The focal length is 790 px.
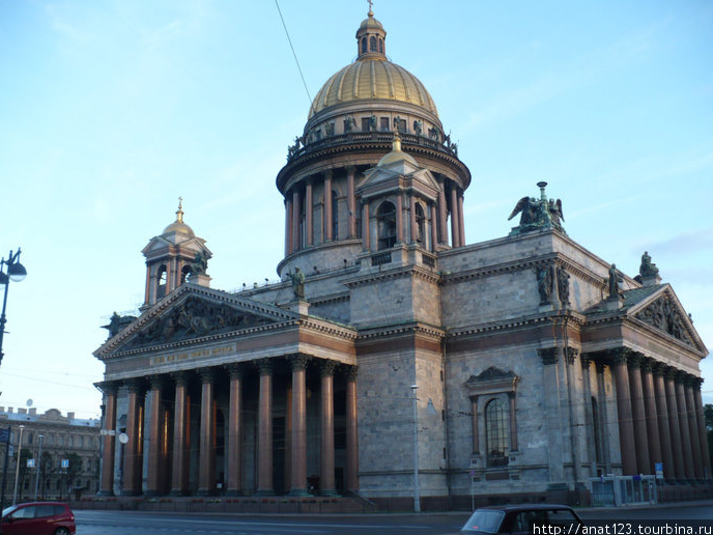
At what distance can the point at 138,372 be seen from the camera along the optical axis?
57380mm

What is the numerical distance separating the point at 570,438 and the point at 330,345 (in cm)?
1575

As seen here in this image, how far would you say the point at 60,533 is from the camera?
1194 inches

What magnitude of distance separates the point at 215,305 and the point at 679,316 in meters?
35.3

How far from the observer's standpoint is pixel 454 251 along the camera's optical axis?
178ft

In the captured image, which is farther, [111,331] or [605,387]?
[111,331]

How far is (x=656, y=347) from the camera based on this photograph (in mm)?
54609

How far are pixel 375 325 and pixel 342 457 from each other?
10.3 meters

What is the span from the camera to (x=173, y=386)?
193 ft

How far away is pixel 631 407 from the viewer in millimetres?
49776

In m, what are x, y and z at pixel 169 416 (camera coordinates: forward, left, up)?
(60.70, 14.29, -11.36)

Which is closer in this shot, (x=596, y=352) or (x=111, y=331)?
(x=596, y=352)

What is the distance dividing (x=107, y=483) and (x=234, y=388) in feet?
47.1

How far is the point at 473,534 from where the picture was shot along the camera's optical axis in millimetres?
17274

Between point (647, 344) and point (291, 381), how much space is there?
24.1 m

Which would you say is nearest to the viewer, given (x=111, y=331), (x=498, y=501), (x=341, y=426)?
(x=498, y=501)

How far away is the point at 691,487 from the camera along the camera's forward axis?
53.8 meters

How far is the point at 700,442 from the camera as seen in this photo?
6005 cm

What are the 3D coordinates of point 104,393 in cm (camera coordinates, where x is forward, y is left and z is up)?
(6661, 2115, -1055)

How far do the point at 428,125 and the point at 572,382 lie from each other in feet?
109

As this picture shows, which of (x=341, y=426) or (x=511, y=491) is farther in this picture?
(x=341, y=426)

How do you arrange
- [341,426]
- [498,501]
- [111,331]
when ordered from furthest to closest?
[111,331] > [341,426] > [498,501]

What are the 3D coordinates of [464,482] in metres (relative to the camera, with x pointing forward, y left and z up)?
(49.58, -6.76, -13.42)
